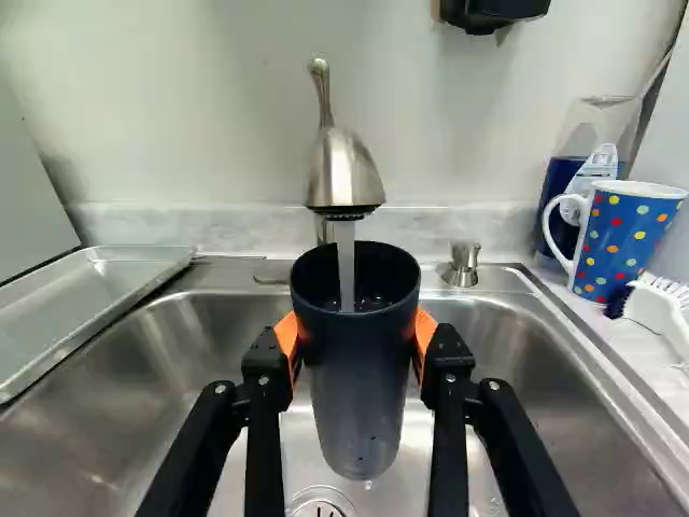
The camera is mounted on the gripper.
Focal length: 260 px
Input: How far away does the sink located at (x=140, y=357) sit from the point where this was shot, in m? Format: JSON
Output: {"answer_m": 0.357}
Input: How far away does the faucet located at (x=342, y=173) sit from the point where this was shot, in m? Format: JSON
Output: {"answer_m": 0.149}
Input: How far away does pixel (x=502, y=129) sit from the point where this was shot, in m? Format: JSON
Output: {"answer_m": 0.395}
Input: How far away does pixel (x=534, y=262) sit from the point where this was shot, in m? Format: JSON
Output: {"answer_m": 0.436}
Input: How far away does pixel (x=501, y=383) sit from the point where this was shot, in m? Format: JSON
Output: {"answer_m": 0.123}
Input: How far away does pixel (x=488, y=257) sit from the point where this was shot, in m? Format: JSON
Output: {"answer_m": 0.456}
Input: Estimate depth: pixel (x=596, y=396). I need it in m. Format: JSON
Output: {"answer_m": 0.229}
